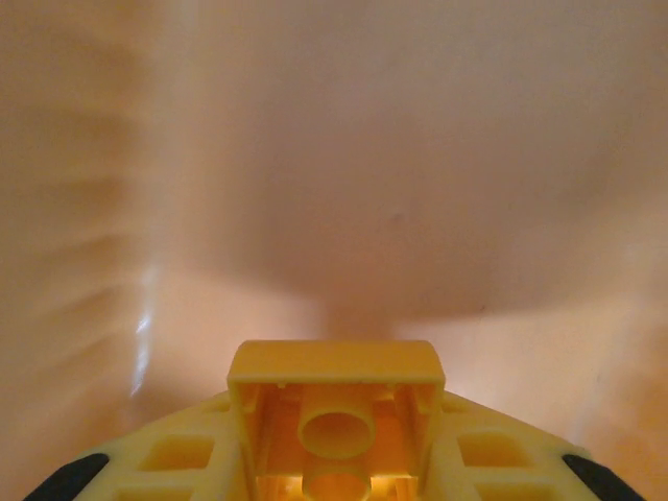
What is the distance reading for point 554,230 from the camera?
0.10 metres

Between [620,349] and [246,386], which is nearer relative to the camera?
[246,386]

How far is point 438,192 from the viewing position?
10.4 cm

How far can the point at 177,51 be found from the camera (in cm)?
10.0

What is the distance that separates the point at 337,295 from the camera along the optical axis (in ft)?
0.38

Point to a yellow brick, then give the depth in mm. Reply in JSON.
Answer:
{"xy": [335, 366], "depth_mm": 63}

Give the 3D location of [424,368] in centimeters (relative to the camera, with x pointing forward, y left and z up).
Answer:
(6.4, -1.4, -1.8)

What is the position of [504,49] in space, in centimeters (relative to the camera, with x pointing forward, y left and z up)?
(9.4, -3.9, 4.7)

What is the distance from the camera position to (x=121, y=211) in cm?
10.5

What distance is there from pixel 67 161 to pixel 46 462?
0.247ft

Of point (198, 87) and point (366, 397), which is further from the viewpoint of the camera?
point (198, 87)

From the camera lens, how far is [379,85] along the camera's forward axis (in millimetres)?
99

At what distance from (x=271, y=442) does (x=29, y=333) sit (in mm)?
60

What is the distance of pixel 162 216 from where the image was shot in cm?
11.2

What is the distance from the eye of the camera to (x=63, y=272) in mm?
93

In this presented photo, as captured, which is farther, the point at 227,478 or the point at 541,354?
the point at 541,354

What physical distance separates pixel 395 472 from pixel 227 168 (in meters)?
0.08

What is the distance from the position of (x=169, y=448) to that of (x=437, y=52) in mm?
100
